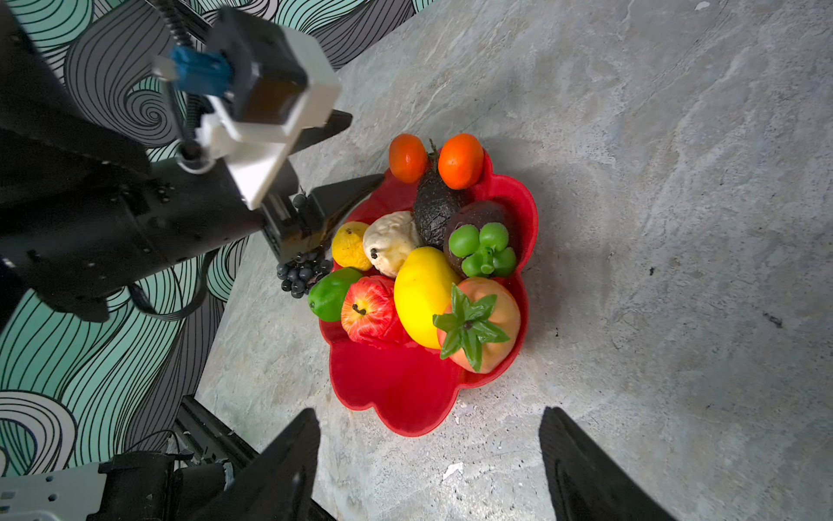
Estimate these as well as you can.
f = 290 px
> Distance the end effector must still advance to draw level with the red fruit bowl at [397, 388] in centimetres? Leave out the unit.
12.9
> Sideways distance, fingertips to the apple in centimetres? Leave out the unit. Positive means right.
-5.5
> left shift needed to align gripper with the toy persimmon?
No
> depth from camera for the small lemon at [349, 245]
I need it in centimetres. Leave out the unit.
32.6
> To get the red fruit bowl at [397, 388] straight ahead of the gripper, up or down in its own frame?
down
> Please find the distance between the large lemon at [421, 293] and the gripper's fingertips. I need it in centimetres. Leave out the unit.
15.0
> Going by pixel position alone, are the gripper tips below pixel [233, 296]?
Yes
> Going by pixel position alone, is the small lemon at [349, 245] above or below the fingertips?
Above
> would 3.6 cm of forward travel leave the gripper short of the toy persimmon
Yes
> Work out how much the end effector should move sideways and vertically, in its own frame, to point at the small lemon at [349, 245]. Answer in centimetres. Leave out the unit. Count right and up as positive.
(-8.6, -4.6)
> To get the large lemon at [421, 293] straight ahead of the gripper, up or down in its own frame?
down
